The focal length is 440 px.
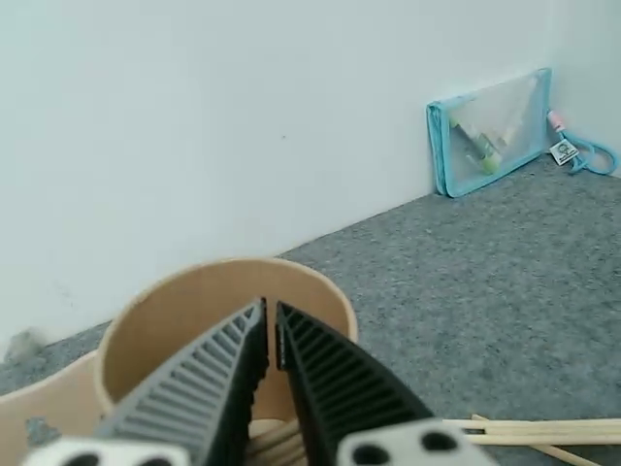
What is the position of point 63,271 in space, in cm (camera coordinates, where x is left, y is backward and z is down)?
(21.4, -38.3, 3.2)

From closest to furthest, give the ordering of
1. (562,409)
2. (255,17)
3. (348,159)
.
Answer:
(562,409)
(255,17)
(348,159)

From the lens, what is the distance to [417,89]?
552 millimetres

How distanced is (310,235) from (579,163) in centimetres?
43.5

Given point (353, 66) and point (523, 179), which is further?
point (523, 179)

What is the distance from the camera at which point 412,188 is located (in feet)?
2.005

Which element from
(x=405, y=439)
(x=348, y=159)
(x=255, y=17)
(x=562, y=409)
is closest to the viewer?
(x=405, y=439)

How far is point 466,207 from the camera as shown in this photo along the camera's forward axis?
1.855 ft

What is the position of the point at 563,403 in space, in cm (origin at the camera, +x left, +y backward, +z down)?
(-18.0, -31.1, 11.9)

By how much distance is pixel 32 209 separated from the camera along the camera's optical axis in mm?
351

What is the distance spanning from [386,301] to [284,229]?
0.153 meters

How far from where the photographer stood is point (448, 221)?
535mm

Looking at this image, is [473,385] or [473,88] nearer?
[473,385]

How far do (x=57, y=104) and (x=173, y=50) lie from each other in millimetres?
102

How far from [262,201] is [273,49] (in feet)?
0.503

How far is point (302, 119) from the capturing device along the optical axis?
1.545 ft

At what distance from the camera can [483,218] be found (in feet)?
1.762

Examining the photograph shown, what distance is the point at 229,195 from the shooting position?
1.482ft

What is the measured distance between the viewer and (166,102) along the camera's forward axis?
1.257 ft

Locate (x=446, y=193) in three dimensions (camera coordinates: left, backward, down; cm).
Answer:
(-19.2, -61.2, -5.8)

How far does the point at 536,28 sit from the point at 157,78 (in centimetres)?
55.5

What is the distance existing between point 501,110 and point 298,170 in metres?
0.351
